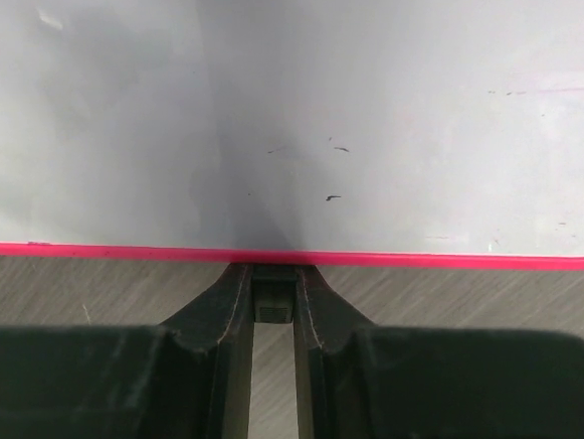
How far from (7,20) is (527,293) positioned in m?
0.20

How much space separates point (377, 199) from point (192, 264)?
0.250ft

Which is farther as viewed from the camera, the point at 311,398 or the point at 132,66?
the point at 132,66

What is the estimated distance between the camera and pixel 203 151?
12.3 centimetres

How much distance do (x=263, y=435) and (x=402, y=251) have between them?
0.360ft

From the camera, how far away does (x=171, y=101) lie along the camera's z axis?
122mm

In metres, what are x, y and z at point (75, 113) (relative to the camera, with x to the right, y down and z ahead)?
(-0.068, -0.033, 0.121)

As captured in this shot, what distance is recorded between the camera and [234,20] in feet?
0.39

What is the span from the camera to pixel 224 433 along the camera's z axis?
6.9 centimetres

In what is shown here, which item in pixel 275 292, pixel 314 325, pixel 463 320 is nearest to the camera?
pixel 314 325

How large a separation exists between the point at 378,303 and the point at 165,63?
116 millimetres

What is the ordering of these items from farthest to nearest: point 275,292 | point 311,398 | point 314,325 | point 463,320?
point 463,320
point 275,292
point 314,325
point 311,398

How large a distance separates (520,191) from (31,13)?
16.8 cm

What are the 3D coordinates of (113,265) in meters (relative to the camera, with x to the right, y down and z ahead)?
(-0.073, 0.019, 0.157)

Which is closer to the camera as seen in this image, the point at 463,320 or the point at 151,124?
the point at 151,124

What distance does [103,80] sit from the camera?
4.73 inches

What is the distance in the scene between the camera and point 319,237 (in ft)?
0.43

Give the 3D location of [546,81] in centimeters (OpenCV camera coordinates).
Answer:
(8.1, -4.4, 12.5)

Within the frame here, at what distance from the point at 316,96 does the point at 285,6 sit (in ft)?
0.09

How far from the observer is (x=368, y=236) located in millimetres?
135

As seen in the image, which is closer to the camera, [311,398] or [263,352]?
[311,398]

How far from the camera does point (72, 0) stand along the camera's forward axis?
116 millimetres

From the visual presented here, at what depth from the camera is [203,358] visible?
0.04 meters
